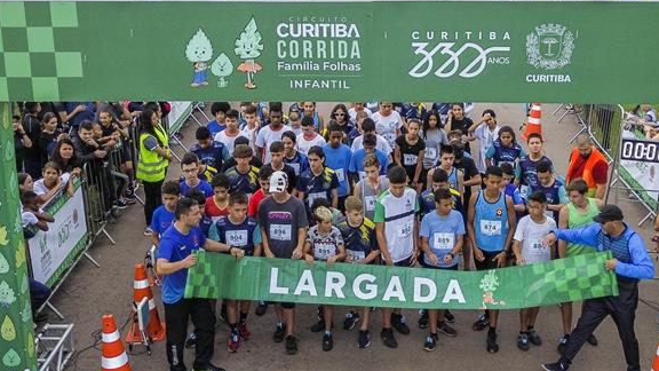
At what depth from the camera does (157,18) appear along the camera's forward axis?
6.81 metres

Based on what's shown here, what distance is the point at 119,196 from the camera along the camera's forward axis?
13.2m

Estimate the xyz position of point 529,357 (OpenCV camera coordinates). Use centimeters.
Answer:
(207, 178, 877)

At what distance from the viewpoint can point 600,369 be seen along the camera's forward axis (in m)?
8.52

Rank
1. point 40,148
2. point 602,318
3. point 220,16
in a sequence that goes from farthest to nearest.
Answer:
1. point 40,148
2. point 602,318
3. point 220,16

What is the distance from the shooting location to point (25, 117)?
40.9 ft

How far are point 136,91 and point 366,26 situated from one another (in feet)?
6.31

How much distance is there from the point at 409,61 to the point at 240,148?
11.6 feet

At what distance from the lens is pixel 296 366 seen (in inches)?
341

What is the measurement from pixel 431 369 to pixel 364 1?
386 centimetres

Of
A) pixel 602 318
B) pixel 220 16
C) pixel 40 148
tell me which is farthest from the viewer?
pixel 40 148

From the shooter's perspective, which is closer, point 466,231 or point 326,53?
point 326,53

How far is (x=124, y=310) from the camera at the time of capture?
9.98 m

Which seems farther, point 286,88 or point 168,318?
point 168,318

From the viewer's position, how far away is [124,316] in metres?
9.85

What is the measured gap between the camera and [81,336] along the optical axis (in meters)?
9.42

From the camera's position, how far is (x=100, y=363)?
29.0ft

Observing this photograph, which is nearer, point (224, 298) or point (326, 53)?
point (326, 53)

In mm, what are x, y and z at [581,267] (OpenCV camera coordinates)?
(2428, 788, 8121)

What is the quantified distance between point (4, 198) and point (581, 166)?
666cm

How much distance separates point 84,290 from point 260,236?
2.95 m

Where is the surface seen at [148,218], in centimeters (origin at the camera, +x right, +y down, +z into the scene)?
(-254, 46, 1207)

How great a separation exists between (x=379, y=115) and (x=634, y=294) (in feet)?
17.1
